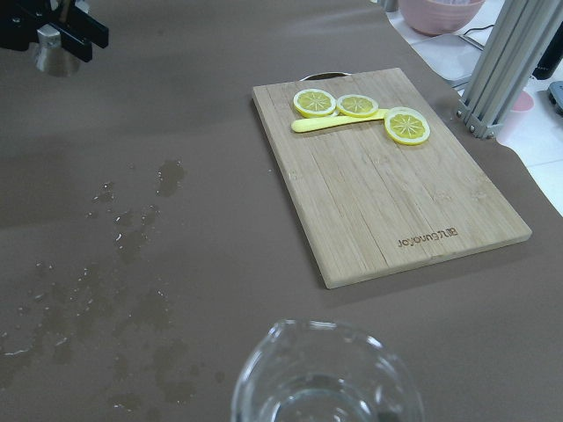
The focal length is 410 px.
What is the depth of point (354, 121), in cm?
54.2
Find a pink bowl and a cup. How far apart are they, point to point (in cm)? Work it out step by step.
Pink bowl: pixel (433, 18), depth ≈ 87.2 cm
Cup: pixel (313, 371), depth ≈ 35.4 cm
Gap in the image plane ≈ 62.8 cm
Depth gap = 87.2 − 35.4 = 51.8 cm
Distance = √(gap in the image plane² + depth gap²) = √(62.8² + 51.8²) = 81.4 cm
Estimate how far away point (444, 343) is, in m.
0.379
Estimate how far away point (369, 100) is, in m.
0.570
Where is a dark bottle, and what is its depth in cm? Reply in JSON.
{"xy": [550, 61], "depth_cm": 82.2}
